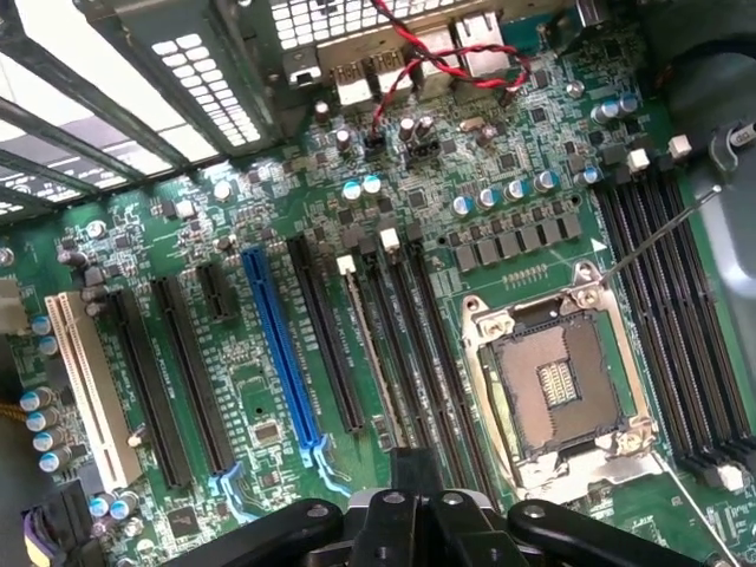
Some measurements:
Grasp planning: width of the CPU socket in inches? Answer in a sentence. The width across the CPU socket works out to 3in.
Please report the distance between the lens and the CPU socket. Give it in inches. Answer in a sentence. The estimated depth of the CPU socket from the camera is 9in.
